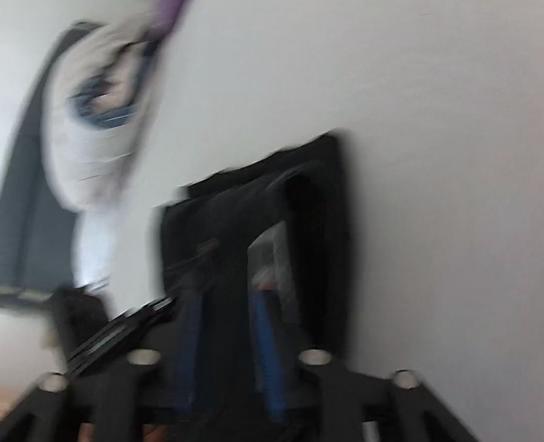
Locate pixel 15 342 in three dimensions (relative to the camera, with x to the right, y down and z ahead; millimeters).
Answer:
(-1470, 739, 1238)

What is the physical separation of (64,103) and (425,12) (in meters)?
0.964

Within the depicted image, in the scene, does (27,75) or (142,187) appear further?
(27,75)

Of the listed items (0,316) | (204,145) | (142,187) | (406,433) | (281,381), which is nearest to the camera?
(406,433)

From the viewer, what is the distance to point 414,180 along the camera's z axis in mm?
130

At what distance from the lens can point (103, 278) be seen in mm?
988

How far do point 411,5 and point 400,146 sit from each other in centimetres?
9.3

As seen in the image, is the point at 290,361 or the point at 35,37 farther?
the point at 35,37

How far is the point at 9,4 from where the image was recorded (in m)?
1.380

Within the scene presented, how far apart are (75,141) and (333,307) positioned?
882mm

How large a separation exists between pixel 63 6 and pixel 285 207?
9.736ft

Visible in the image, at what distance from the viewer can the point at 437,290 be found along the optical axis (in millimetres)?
109

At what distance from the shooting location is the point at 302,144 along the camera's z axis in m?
0.203

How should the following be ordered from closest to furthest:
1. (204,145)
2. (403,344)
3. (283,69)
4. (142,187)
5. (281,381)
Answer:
(281,381) < (403,344) < (283,69) < (204,145) < (142,187)

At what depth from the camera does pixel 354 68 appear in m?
0.174

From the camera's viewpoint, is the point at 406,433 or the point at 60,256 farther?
the point at 60,256

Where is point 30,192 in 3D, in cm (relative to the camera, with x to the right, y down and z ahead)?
(-137.1, -16.4, 136.8)

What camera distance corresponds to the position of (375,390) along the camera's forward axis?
0.070m

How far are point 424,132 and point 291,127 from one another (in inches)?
4.32

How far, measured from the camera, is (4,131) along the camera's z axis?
1368 mm

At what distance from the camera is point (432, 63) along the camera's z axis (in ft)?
0.414

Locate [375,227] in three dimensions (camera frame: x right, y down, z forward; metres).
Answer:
(0.050, 0.003, 0.143)

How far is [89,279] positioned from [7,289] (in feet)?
2.262
